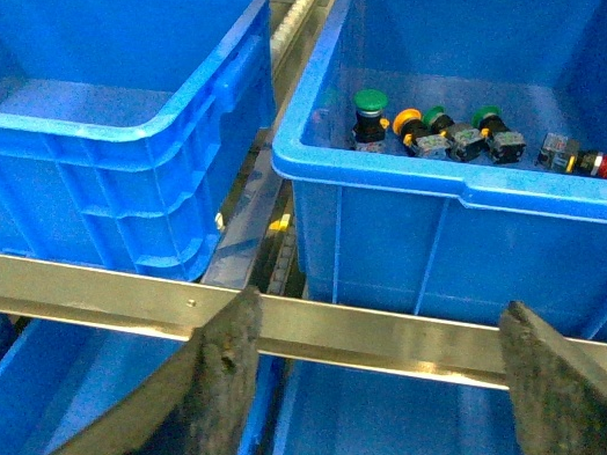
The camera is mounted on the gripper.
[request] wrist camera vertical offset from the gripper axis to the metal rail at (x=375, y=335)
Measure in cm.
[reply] down: 20
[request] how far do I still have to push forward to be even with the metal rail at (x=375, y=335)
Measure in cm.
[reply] 18
